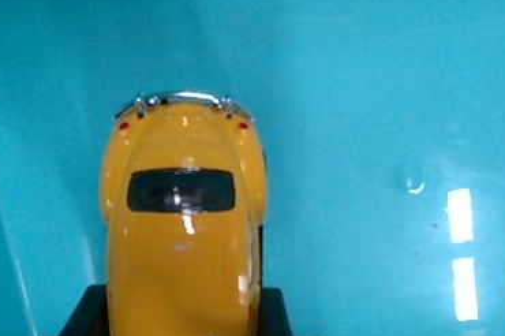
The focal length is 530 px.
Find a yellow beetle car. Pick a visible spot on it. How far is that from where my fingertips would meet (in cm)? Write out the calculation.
Where the fingertips would meet: at (186, 317), depth ≈ 16.4 cm
Yellow beetle car: at (183, 176), depth ≈ 13.9 cm
Forward = object depth − fingertip depth = 13.9 − 16.4 = -2.5 cm
Right of the fingertips ≈ 0.1 cm
Down from the fingertips ≈ -4.6 cm
Distance = √(forward² + right² + down²) = √((-2.5)² + 0.1² + (-4.6)²) = 5.2 cm
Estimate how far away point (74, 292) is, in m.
0.203
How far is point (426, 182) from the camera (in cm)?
18.4
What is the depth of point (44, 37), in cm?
18.7
